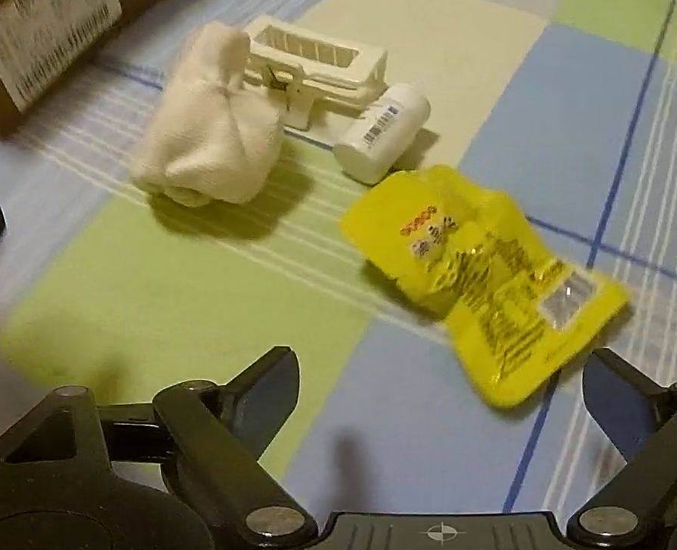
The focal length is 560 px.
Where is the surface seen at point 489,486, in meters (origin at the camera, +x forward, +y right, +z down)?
(0.188, 0.051, 0.076)

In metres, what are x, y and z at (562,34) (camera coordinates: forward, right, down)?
(0.330, 0.144, -0.158)

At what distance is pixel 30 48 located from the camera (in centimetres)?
29.1

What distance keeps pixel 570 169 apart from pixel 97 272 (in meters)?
0.23

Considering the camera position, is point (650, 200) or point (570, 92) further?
point (570, 92)

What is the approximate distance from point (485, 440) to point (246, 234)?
0.445ft

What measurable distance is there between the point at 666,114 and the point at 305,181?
21.3 cm

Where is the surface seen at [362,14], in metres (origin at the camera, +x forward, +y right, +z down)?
(0.350, 0.012, -0.171)

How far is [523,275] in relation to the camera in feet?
0.73

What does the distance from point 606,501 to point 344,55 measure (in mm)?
269

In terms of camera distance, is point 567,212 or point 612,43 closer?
point 567,212

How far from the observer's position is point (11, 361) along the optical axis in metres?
0.22

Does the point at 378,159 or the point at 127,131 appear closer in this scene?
the point at 378,159

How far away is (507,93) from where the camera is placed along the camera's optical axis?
11.80 inches

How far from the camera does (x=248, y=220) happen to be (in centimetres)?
26.0

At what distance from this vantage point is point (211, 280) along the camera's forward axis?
244mm

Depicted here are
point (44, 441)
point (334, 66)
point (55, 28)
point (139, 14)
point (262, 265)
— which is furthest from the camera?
point (139, 14)

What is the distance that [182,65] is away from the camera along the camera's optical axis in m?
0.24

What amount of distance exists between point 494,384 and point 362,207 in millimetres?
86

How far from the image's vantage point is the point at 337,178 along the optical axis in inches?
10.75

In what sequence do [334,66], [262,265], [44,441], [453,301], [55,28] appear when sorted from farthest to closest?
1. [55,28]
2. [334,66]
3. [262,265]
4. [453,301]
5. [44,441]

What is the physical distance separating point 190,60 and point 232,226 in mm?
77

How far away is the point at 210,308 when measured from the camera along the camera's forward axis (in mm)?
236
